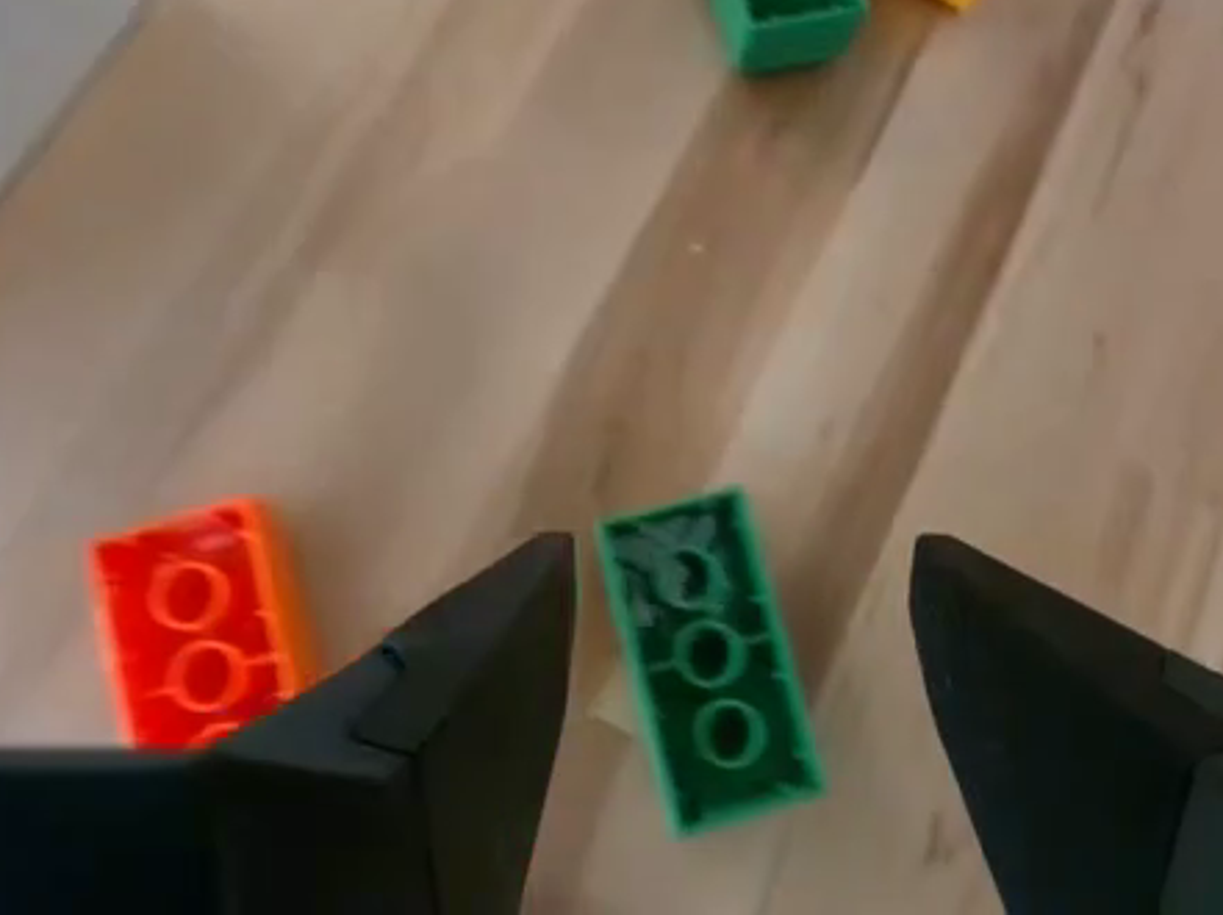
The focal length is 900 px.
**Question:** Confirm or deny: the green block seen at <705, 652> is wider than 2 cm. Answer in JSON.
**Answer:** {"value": true}

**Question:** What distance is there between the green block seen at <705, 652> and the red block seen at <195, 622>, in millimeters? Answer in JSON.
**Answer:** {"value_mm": 102}

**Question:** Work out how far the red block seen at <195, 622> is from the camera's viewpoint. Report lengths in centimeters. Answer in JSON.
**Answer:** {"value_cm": 18}

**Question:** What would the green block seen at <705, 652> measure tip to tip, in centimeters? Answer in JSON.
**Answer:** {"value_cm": 6}

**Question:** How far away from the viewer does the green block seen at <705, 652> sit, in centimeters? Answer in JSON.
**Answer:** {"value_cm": 19}

